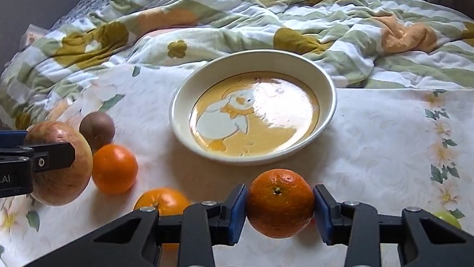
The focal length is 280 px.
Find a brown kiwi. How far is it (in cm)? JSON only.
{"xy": [98, 129], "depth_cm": 30.7}
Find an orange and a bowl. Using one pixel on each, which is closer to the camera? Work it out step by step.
Orange: pixel (279, 199), depth ~ 12.0 cm
Bowl: pixel (235, 112), depth ~ 35.1 cm
Comparison: 12.0 < 35.1
Closer: orange
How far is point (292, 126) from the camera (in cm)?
32.7
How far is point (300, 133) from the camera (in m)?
0.317
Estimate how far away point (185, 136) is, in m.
0.294
